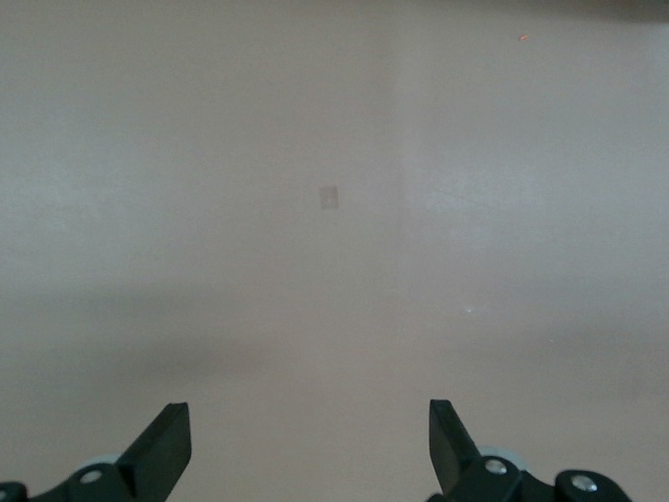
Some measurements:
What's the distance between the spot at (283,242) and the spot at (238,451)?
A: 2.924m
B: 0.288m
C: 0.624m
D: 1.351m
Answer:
B
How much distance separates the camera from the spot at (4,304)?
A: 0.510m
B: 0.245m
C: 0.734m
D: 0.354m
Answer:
A
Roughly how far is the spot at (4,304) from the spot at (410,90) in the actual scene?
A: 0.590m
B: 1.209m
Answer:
A
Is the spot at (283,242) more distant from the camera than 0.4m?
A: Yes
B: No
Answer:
A
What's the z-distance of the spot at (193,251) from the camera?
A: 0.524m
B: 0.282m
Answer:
A
